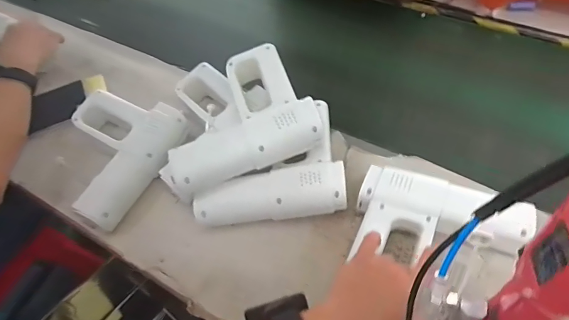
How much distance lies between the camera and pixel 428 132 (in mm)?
813

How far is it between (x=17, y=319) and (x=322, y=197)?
49.06 inches

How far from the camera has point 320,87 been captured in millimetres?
1224

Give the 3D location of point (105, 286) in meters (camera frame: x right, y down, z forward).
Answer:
(-0.405, 0.287, 0.901)

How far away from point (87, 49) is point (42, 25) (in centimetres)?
9.0

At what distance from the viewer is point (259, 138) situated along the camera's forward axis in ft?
1.732

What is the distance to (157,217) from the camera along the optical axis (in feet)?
1.913

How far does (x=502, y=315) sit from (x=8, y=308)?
141.3 cm

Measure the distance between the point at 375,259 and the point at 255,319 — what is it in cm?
14.7

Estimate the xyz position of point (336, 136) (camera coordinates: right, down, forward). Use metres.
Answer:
(0.085, -0.038, 0.635)

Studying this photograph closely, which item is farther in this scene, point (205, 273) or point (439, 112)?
point (439, 112)

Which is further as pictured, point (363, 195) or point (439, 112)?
point (439, 112)

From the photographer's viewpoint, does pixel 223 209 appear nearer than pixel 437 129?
Yes

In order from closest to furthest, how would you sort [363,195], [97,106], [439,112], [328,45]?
[363,195], [97,106], [439,112], [328,45]

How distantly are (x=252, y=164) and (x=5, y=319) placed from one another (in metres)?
1.162

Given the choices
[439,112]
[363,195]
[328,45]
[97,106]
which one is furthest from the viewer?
[328,45]

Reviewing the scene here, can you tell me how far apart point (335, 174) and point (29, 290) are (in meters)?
1.187

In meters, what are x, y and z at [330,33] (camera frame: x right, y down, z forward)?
(0.137, -0.375, 1.170)

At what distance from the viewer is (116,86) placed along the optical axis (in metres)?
0.894

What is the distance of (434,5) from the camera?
0.857 m

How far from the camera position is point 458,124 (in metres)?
0.814

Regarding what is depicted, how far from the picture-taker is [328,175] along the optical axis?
523mm

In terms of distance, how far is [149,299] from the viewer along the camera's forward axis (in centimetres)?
116.3
